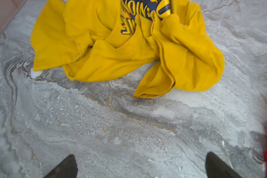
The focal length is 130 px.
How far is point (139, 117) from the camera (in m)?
0.20
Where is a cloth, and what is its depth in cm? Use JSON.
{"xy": [111, 47], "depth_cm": 20.4}
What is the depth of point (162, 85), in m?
0.20
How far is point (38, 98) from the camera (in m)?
0.21
